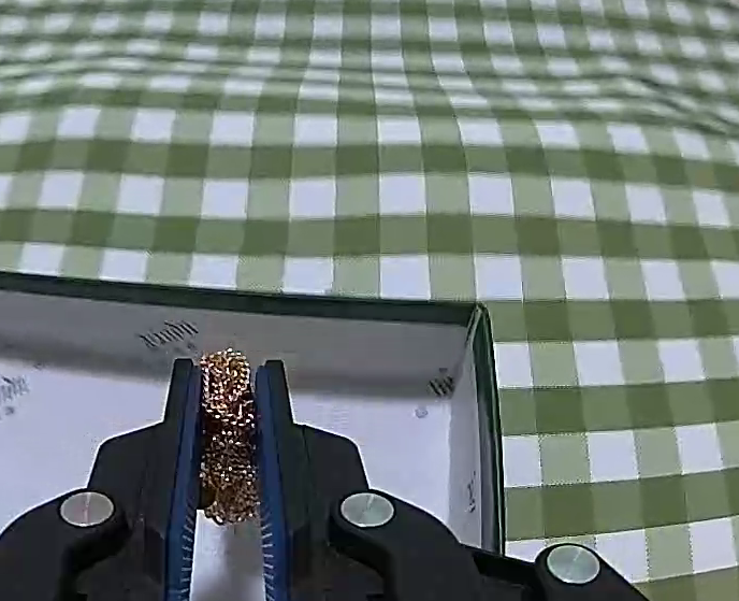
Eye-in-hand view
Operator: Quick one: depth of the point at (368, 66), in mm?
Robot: 283 mm
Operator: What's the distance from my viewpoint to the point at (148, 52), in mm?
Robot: 278 mm
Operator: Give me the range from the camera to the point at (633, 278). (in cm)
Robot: 20.3 cm
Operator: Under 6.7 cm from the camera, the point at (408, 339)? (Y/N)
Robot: N
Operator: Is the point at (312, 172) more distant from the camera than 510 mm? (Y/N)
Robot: N
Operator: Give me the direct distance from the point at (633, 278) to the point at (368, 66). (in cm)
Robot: 15.2 cm
